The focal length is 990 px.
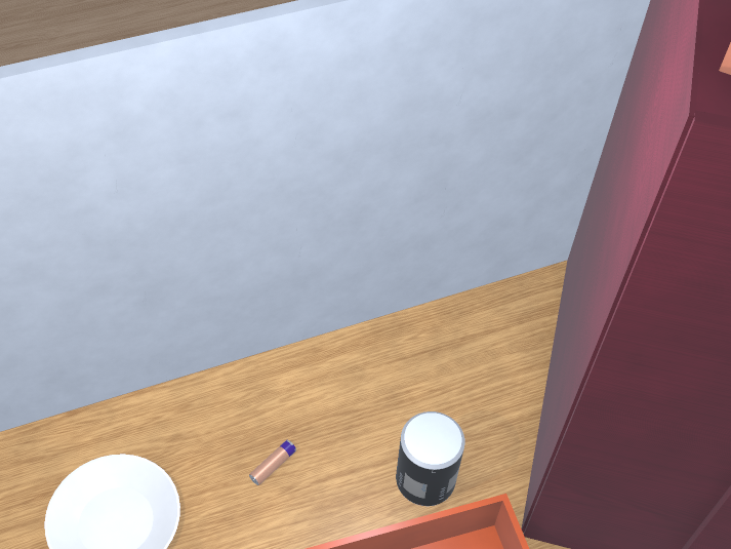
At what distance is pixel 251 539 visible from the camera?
1.166 metres

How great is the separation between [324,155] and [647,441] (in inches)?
25.89

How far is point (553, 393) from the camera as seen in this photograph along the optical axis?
3.834ft

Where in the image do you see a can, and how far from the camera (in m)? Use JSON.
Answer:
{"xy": [429, 458], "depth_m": 1.116}

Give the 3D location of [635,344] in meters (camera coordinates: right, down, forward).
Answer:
(0.226, 0.058, 0.827)

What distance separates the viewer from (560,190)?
5.577 ft

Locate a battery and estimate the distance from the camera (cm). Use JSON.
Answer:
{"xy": [273, 462], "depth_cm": 120.7}

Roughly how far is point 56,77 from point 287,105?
305mm

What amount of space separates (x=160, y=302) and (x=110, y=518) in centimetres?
43.6

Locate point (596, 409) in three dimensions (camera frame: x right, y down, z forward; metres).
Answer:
(0.215, 0.126, 0.921)

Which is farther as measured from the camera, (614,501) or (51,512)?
(51,512)

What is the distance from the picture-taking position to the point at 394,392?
129.2cm

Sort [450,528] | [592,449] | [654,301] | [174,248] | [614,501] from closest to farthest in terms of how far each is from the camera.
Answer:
1. [654,301]
2. [592,449]
3. [614,501]
4. [450,528]
5. [174,248]

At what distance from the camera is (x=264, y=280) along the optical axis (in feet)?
5.201

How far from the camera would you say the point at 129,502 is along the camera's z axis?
3.886ft

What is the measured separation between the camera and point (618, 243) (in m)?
0.854

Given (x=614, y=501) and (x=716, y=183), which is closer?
(x=716, y=183)

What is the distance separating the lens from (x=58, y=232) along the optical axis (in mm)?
1329

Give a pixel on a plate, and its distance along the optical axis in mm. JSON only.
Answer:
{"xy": [112, 517], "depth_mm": 1172}

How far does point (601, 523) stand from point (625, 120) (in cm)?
44.3
